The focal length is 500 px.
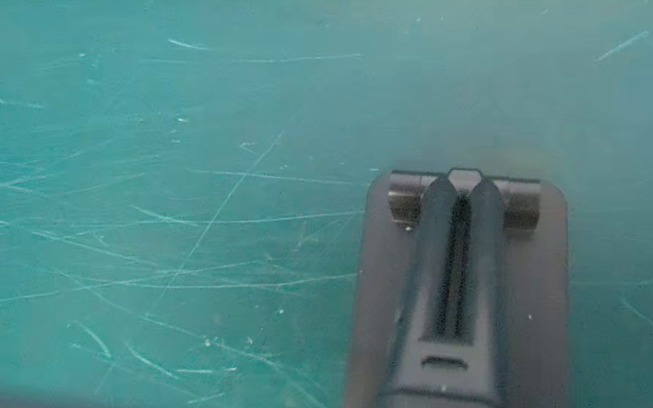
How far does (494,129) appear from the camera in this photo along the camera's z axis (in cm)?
18.1

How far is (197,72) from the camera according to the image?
22.3 centimetres

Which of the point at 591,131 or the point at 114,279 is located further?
the point at 114,279

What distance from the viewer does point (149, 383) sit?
7.50 inches

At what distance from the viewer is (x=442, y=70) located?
19.4 cm

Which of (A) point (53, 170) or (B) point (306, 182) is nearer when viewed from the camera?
(B) point (306, 182)

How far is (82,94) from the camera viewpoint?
23.4 cm

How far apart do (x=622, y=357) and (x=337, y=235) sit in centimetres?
10.4

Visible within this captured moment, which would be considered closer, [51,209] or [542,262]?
[542,262]

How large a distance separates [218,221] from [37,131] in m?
0.093

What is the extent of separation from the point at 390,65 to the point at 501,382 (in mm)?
139

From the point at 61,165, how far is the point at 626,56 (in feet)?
0.758

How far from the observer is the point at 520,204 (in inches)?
6.22

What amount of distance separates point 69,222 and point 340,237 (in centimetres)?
10.8

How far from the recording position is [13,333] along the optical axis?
20.9cm

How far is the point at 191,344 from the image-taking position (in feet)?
0.624

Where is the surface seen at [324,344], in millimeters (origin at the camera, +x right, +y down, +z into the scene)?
(1, 45, 177)

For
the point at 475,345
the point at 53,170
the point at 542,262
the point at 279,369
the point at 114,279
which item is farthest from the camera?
the point at 53,170

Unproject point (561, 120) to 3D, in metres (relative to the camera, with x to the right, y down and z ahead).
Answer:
(0.089, -0.030, 0.175)

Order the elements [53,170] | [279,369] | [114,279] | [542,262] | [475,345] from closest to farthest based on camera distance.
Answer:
[475,345]
[542,262]
[279,369]
[114,279]
[53,170]

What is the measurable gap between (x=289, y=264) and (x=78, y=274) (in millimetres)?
81

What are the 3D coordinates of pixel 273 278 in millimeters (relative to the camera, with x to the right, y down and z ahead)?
(-17, 25, 189)

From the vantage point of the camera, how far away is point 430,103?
0.191 metres
